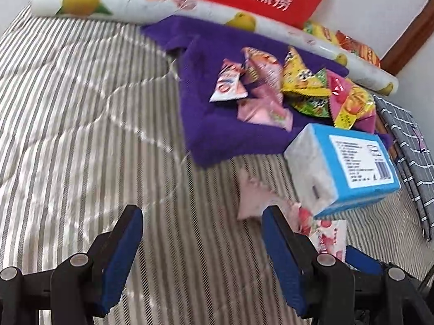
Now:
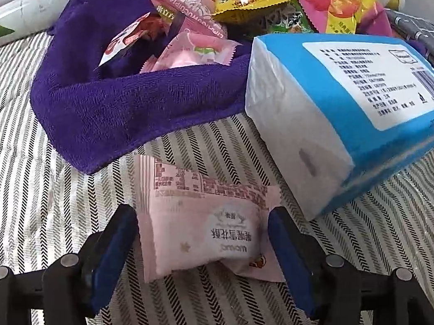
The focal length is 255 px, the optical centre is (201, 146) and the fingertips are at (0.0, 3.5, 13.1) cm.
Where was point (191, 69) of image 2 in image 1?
[272, 128]
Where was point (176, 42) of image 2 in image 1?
[262, 103]
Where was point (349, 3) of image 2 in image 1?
[357, 105]
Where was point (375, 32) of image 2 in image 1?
[364, 127]
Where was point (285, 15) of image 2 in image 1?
[317, 99]
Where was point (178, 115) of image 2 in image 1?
[254, 147]
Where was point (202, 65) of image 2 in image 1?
[277, 127]
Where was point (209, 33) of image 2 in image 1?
[274, 98]
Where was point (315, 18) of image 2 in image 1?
[333, 107]
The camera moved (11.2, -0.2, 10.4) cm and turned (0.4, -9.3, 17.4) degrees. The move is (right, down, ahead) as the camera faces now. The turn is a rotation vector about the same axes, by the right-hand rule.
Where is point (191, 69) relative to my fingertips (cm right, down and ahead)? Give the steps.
Same point in image 1: (272, 128)
Lens distortion: small
Corrected for the turn = (272, 128) rotated by (-0.4, 9.3, -17.4) degrees = (309, 101)
Shift in x = 309 − 191 = 118 px
Pixels from centre = 309 − 201 = 108 px
Depth = (focal length × move right − pixels from centre × move ahead) / shift = (255 × 11.2 − 108 × 10.4) / 118 = (2856 − 1123.2) / 118 = 1732.8 / 118 = 14.7 cm
Right of the camera ≈ -0.6 cm
Down from the camera ≈ -4.6 cm
Offset = (right, down, depth) − fingertips = (-0.6, -4.6, 14.7) − (0.0, 3.5, 13.1) = (-0.6, -8.1, 1.6) cm
Would the fingertips close on that exact spot? no
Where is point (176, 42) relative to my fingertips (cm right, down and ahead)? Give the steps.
Same point in image 1: (262, 103)
Lens distortion: small
Corrected for the turn = (262, 103) rotated by (-0.4, 9.3, -17.4) degrees = (291, 79)
Shift in x = 291 − 176 = 115 px
Pixels from centre = 291 − 201 = 90 px
Depth = (focal length × move right − pixels from centre × move ahead) / shift = (255 × 11.2 − 90 × 10.4) / 115 = (2856 − 936) / 115 = 1920 / 115 = 16.7 cm
Right of the camera ≈ -1.8 cm
Down from the camera ≈ -7.2 cm
Offset = (right, down, depth) − fingertips = (-1.8, -7.2, 16.7) − (0.0, 3.5, 13.1) = (-1.8, -10.7, 3.6) cm
Would the fingertips close on that exact spot? no
